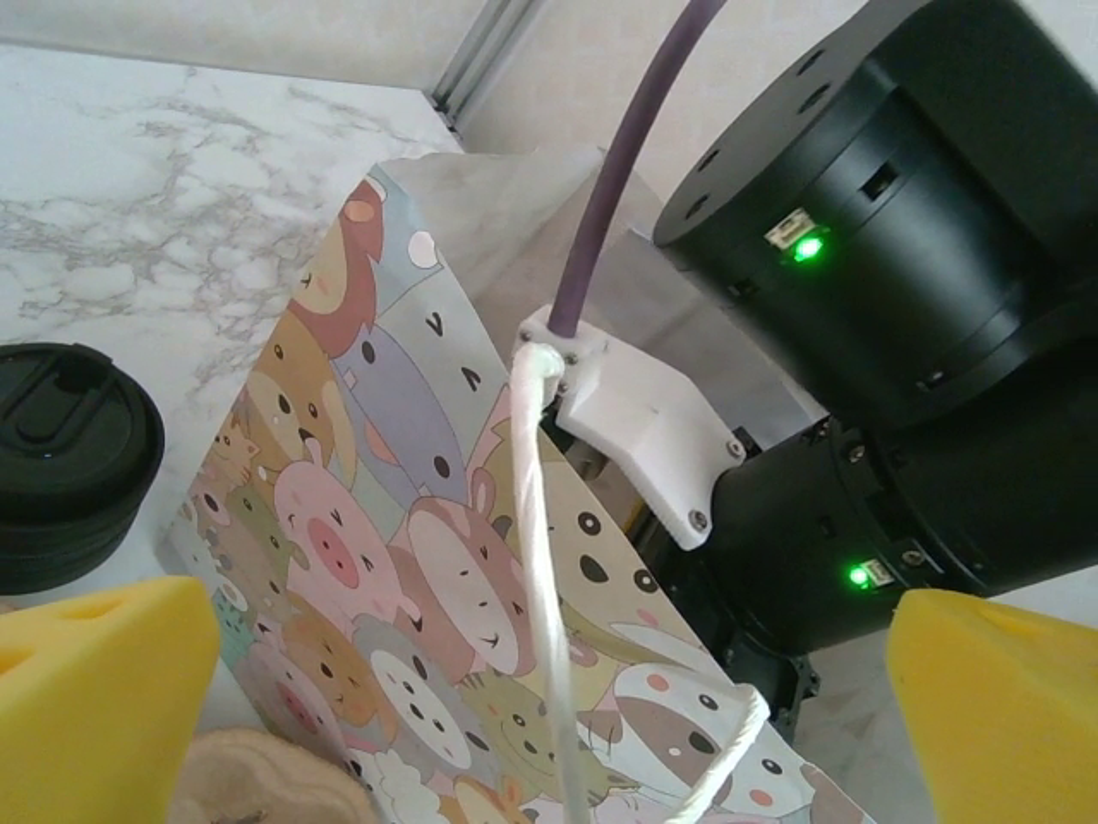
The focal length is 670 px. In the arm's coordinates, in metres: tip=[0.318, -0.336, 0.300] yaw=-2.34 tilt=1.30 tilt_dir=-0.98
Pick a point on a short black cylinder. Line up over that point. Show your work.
Short black cylinder: pixel (59, 466)
Spot straight below the gripper: below the image
Error right in the image ≈ -0.085 m
Error up in the image ≈ 0.110 m
Image right, in the arm's axes = (cos(yaw), sin(yaw)) = (cos(-2.34), sin(-2.34)) = (-0.696, -0.718)
Image up, in the arm's axes = (-sin(yaw), cos(yaw)) = (0.718, -0.696)
Move = error right * image right + error up * image up = -0.085 * (-0.696, -0.718) + 0.110 * (0.718, -0.696) = (0.138, -0.016) m
New position = tip + move = (0.318, -0.336) + (0.138, -0.016) = (0.456, -0.352) m
Distance to move = sqrt(0.138^2 + (-0.016)^2) = 0.139 m
Lined up to begin with (within 0.02 m)? 0.139 >= 0.02, so no
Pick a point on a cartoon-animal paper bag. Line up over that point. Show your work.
Cartoon-animal paper bag: pixel (410, 550)
Spot straight below the gripper: below the image
Error right in the image ≈ 0.017 m
Error up in the image ≈ 0.058 m
Image right, in the arm's axes = (cos(yaw), sin(yaw)) = (cos(-2.34), sin(-2.34)) = (-0.696, -0.718)
Image up, in the arm's axes = (-sin(yaw), cos(yaw)) = (0.718, -0.696)
Move = error right * image right + error up * image up = 0.017 * (-0.696, -0.718) + 0.058 * (0.718, -0.696) = (0.030, -0.053) m
New position = tip + move = (0.318, -0.336) + (0.030, -0.053) = (0.348, -0.389) m
Distance to move = sqrt(0.030^2 + (-0.053)^2) = 0.061 m
Lined up to begin with (within 0.02 m)? 0.061 >= 0.02, so no
